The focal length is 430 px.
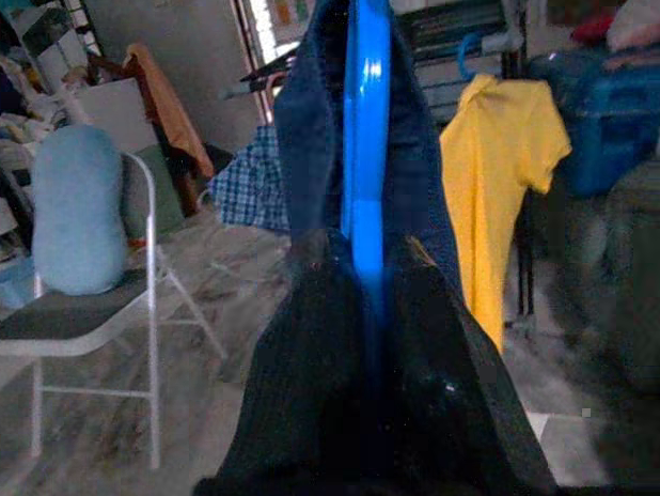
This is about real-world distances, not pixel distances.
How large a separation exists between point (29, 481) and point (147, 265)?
2.022ft

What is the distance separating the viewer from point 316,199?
0.445ft

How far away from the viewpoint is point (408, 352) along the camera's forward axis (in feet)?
0.208

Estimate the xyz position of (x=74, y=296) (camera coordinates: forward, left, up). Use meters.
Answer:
(1.080, 0.641, -0.122)

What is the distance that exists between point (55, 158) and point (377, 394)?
1199 mm

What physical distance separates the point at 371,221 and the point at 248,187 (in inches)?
29.50

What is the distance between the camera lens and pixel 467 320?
69 mm

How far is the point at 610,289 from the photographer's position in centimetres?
96.3

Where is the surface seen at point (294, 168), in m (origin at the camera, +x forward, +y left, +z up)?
(0.150, 0.012, 0.027)

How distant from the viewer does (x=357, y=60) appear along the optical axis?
83 mm

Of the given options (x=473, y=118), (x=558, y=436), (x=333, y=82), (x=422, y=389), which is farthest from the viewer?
(x=558, y=436)

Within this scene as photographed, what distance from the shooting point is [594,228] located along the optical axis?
927mm

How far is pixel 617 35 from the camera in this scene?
966mm

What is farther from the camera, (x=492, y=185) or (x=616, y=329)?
(x=616, y=329)

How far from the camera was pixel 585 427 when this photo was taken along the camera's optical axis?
3.059ft

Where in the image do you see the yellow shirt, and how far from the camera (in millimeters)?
[502, 194], 746 millimeters

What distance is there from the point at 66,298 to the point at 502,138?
1052 mm

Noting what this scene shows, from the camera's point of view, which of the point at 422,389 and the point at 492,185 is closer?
the point at 422,389

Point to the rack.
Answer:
[454, 37]
